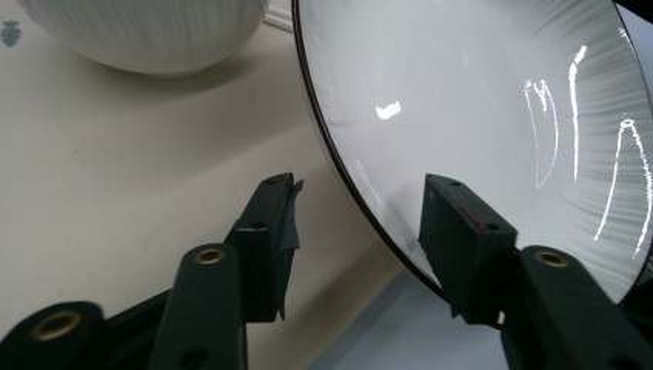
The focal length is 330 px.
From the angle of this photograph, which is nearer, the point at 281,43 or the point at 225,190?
the point at 225,190

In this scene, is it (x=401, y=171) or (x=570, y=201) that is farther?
(x=570, y=201)

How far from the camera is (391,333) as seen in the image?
13.5cm

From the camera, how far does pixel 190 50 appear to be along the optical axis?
138 millimetres

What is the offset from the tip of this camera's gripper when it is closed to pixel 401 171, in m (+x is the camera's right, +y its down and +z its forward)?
(0.020, -0.012, 0.024)

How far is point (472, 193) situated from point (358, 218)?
7.4 centimetres

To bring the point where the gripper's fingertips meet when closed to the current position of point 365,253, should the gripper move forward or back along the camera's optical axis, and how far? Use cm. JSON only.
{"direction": "forward", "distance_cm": 3.8}

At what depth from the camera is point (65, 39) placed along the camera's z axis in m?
0.13

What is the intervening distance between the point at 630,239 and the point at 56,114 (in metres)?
0.28

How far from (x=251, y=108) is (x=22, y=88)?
4.21 inches

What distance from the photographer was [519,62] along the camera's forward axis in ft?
0.62

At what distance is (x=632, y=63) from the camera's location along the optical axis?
0.18 m

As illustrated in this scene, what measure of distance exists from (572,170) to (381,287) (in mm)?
131

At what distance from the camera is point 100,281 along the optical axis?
0.12 metres

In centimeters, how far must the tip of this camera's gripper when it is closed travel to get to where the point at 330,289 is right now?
4.6

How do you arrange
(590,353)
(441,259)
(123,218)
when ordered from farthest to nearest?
(123,218)
(441,259)
(590,353)

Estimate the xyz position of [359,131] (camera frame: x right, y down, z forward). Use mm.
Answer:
(13, -19, 122)

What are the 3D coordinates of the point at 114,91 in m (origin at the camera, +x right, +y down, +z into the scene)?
(-0.106, -0.047, 0.167)

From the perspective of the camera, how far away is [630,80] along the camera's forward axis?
177mm

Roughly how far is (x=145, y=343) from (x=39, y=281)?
87 millimetres

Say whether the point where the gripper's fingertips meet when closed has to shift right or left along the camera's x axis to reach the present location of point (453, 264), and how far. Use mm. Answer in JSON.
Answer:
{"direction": "right", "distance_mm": 21}

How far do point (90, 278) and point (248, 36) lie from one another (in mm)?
123

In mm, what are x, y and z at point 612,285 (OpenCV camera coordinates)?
(122, 43, 141)

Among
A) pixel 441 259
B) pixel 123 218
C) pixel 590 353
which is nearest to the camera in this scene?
pixel 590 353

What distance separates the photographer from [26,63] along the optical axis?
0.541 ft

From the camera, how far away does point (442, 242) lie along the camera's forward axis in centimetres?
8.9

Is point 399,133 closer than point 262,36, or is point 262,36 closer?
point 399,133
